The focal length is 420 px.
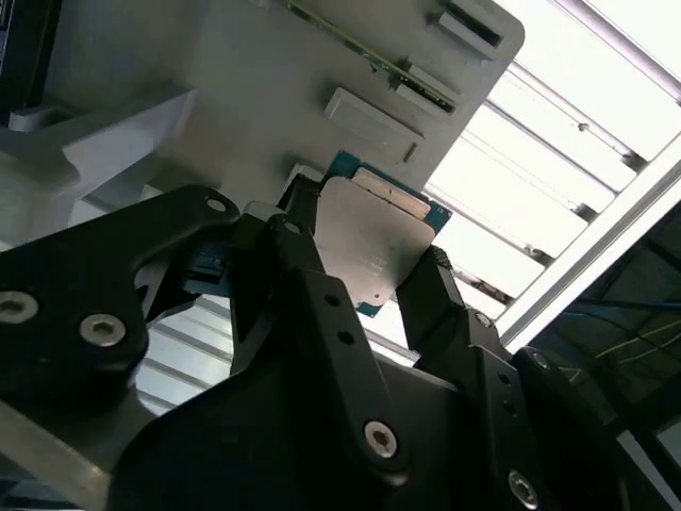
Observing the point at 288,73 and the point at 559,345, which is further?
the point at 559,345

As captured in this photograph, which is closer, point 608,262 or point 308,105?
point 308,105

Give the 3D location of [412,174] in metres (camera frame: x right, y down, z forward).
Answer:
(0.044, -0.047, 0.253)

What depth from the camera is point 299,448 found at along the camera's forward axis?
0.215 ft

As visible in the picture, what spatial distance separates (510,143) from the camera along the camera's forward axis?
25.1cm

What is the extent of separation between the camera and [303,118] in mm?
240

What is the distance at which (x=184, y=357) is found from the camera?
338 mm

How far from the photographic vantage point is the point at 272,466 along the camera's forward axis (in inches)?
2.41

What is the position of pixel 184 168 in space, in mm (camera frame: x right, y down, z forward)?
(-93, -51, 255)

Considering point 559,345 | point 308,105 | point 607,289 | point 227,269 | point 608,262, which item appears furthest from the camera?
point 559,345

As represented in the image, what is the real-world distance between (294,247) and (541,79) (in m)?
0.203

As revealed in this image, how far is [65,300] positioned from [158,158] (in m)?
0.209

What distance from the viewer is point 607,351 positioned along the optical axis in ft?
4.349

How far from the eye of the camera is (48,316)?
61 mm

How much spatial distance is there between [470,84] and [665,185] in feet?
0.473

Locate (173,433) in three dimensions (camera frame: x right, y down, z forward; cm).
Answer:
(-2.3, 2.5, 5.9)

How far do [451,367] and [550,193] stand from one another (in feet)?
0.663

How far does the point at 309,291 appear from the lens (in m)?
0.086

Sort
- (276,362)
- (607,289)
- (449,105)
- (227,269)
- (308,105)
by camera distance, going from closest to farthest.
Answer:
(276,362) → (227,269) → (449,105) → (308,105) → (607,289)

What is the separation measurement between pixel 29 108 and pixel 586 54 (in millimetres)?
309

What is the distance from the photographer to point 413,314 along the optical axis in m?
0.145

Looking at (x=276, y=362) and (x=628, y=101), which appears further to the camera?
(x=628, y=101)

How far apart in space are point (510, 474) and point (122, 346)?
0.213ft
